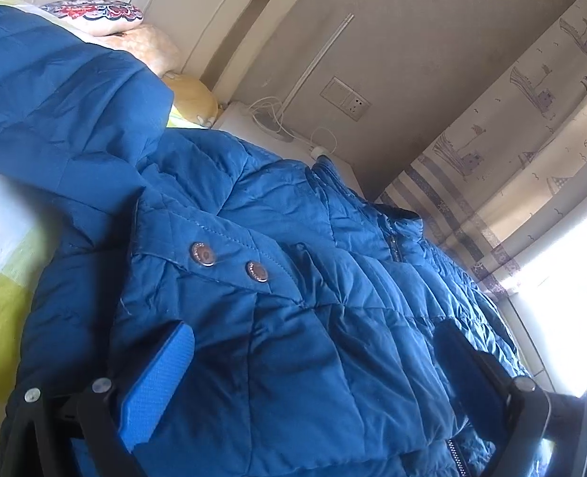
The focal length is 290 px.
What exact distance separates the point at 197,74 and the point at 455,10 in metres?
0.93

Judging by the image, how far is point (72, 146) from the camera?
0.12m

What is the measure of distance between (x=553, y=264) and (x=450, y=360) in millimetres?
623

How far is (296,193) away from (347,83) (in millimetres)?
823

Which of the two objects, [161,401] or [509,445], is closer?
[509,445]

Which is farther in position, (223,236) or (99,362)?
(223,236)

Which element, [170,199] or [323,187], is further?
[323,187]

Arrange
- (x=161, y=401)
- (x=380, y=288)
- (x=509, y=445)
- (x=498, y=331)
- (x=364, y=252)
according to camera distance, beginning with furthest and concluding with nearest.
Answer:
1. (x=498, y=331)
2. (x=364, y=252)
3. (x=380, y=288)
4. (x=161, y=401)
5. (x=509, y=445)

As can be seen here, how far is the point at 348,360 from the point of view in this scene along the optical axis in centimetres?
14.1

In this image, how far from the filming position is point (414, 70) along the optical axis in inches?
33.51

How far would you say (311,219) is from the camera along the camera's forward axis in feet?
0.84

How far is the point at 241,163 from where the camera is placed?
241mm

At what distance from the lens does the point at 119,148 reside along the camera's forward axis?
0.441 feet

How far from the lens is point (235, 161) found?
236 millimetres

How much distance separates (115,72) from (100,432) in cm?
19.4

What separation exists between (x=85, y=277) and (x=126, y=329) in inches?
1.47

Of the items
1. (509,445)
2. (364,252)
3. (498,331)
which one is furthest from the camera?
(498,331)

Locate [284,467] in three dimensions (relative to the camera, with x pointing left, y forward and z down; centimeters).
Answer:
(0.5, 8.5, 8.5)

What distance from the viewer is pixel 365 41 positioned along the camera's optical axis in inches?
31.24

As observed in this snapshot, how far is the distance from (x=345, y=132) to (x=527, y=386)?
105.7cm

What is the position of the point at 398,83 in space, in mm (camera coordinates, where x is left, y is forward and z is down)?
(-364, 888, -555)

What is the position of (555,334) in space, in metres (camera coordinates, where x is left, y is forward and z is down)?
(-0.584, 0.432, 0.217)

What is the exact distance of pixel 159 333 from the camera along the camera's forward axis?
9.1 cm
